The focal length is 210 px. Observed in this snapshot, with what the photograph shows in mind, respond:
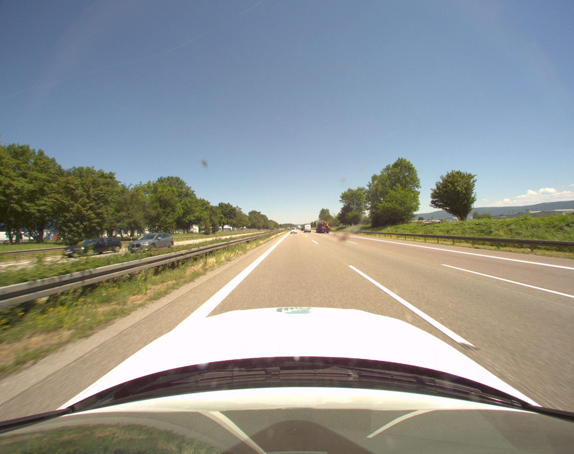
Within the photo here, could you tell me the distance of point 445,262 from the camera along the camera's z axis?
9.02m

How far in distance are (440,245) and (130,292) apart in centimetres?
1955

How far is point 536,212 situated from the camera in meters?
17.6

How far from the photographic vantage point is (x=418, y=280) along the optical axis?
19.8 feet

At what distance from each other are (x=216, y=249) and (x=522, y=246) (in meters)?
19.6

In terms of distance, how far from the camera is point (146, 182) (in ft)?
192

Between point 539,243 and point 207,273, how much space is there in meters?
17.0

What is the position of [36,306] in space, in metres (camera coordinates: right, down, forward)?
(-4.14, 1.29, 3.50)

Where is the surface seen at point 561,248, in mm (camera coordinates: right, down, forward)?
(15489, 1300, 12304)

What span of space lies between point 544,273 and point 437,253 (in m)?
5.18

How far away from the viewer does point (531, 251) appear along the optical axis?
12.3 m

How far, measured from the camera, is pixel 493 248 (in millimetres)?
14592

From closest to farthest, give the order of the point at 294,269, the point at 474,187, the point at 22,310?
1. the point at 22,310
2. the point at 294,269
3. the point at 474,187

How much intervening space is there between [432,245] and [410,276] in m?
13.0

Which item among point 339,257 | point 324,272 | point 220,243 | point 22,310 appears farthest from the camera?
point 220,243

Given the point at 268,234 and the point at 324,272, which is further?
the point at 268,234

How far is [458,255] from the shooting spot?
1126 centimetres

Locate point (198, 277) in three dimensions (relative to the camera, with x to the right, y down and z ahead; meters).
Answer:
(-2.99, 1.64, 6.95)

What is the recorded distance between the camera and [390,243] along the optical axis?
1985cm

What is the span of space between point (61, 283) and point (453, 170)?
38.2 m

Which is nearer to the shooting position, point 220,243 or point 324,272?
point 324,272

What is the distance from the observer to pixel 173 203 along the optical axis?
44931mm

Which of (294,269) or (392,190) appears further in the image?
(392,190)
